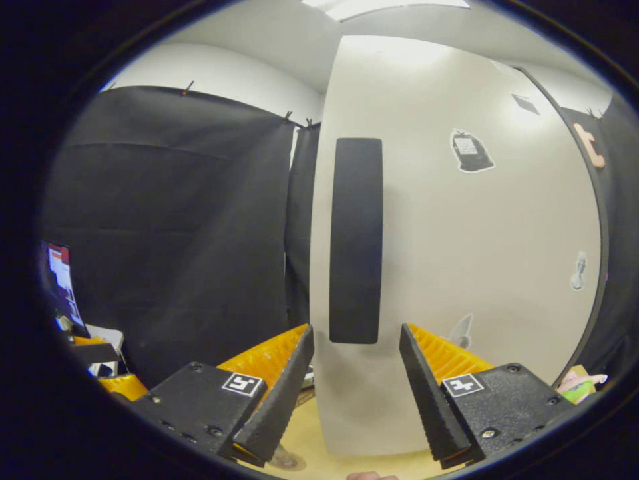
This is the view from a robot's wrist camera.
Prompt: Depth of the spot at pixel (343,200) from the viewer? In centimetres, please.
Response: 14 cm

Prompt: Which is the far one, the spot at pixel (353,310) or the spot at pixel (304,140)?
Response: the spot at pixel (304,140)

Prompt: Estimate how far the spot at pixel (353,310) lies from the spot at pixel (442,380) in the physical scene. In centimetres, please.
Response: 8 cm

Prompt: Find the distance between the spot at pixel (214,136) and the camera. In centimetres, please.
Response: 71 cm

